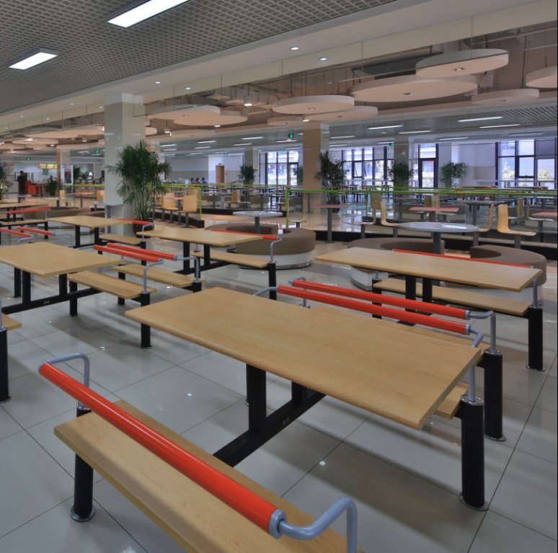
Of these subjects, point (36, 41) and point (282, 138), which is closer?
point (36, 41)

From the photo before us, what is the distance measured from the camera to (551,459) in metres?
0.57

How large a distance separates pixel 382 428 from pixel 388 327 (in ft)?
2.95

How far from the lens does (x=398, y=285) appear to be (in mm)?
4039

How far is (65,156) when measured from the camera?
27.4m

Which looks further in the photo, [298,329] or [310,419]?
[310,419]

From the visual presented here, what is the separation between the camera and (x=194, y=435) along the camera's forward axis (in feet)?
8.30

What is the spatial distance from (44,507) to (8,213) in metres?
11.2

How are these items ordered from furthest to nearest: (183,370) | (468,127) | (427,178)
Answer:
(427,178) → (183,370) → (468,127)

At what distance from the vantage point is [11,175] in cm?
3412

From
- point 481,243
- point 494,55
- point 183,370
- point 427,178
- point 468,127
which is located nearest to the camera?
point 494,55

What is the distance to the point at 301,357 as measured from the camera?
1.69 metres

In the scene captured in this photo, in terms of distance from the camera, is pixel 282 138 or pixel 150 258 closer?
pixel 150 258

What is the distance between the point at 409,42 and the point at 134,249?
4.58 meters

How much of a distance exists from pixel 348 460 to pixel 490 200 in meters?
6.40

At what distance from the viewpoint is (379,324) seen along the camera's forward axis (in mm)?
2045

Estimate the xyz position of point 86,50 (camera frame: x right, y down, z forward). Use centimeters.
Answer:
(-289, -340, 688)

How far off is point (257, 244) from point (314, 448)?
4589 mm

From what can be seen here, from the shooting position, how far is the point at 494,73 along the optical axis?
3.05 metres

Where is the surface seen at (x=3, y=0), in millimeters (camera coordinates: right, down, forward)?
(-3003, -3007, 4980)

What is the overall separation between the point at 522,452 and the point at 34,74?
31.5 ft

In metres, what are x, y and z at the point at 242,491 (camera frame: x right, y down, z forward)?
(-0.08, 0.49, 1.04)

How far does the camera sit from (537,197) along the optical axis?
1271mm
